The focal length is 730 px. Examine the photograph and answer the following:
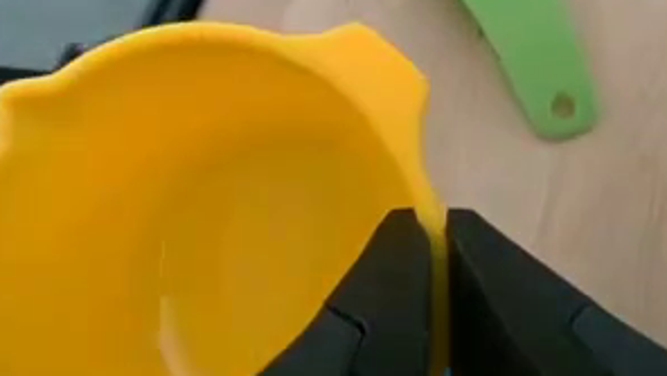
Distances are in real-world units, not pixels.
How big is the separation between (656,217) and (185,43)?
22.2cm

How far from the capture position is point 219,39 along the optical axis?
0.368ft

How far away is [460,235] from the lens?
9.3 cm

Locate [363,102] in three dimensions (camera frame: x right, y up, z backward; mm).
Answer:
(4, 13, -105)

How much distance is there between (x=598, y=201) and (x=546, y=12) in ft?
0.279

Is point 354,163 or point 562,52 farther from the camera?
point 562,52

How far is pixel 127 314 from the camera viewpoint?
139 mm

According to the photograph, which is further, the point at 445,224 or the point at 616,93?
the point at 616,93

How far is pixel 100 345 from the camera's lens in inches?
5.30

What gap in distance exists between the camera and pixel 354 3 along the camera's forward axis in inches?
13.90

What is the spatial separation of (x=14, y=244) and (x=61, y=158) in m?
0.016

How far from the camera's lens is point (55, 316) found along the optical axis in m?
0.130

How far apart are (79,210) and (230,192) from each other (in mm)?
27

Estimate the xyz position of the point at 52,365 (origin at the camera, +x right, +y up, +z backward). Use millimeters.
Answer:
(-46, -29, -127)

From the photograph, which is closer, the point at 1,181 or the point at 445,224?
the point at 445,224

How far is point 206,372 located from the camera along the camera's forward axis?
14.1 cm

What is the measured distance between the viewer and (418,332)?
6.9 centimetres

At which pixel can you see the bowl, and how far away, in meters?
(219, 203), 0.142 meters
